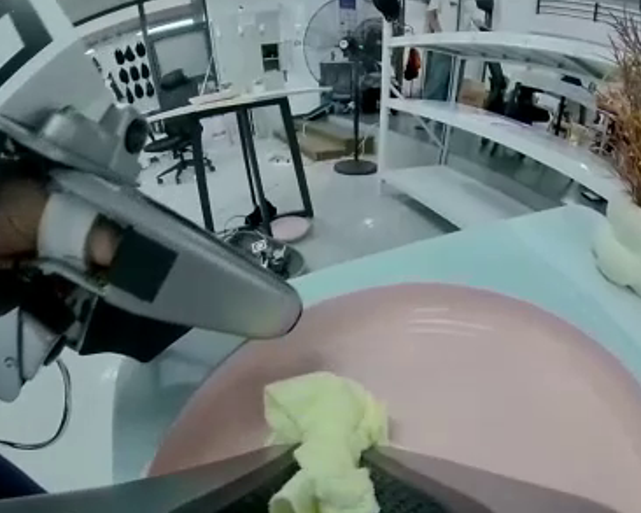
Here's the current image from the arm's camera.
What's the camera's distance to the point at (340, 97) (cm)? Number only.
370.6
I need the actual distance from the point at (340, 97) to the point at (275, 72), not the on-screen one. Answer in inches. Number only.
39.1
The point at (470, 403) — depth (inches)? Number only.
4.3
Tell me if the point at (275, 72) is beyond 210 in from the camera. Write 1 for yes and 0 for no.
0
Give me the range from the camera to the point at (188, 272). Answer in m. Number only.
0.084
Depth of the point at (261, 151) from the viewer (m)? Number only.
3.231
